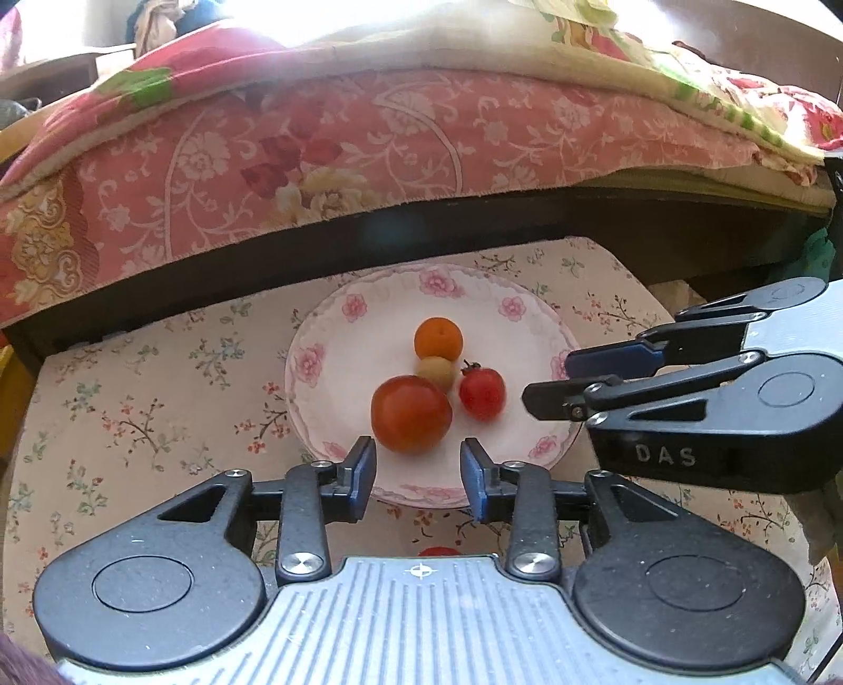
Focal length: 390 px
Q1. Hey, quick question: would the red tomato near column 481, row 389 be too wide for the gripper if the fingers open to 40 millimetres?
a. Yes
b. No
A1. b

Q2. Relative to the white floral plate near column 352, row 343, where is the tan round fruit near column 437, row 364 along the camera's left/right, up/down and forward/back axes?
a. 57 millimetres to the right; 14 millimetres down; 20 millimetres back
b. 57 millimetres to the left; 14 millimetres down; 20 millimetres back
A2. a

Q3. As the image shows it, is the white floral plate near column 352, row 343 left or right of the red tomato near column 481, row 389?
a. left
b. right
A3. a

